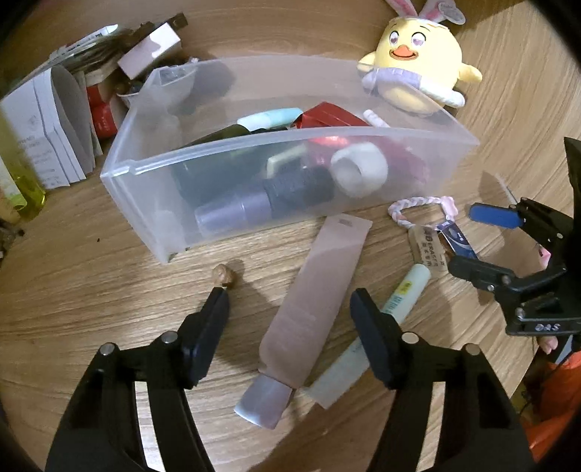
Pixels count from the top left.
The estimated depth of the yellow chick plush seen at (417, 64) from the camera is 22 centimeters.
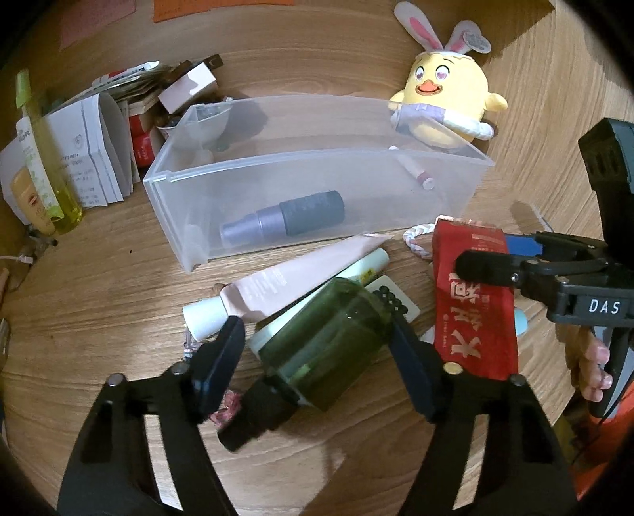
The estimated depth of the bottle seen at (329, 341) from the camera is 10 centimeters.
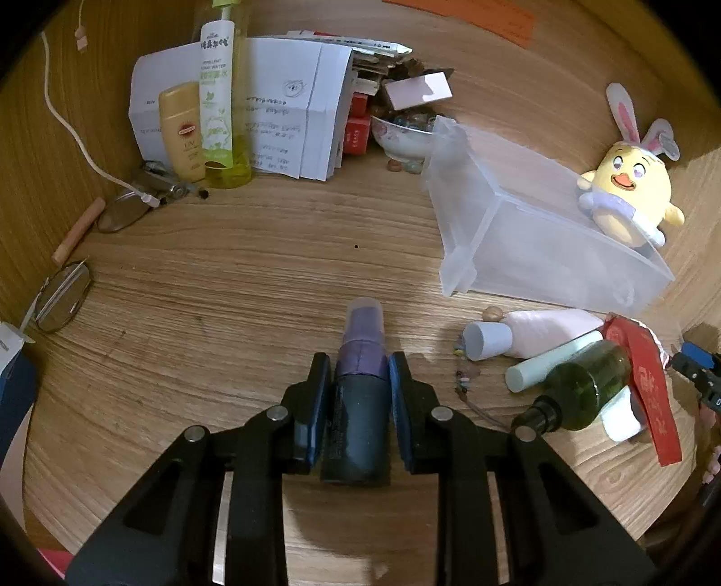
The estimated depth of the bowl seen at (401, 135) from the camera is 26 centimeters.
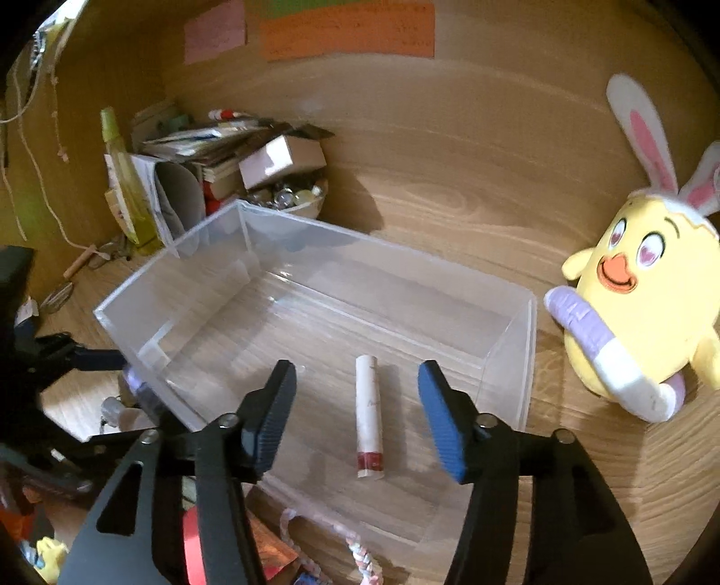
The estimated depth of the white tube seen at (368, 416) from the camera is 16 centimeters.
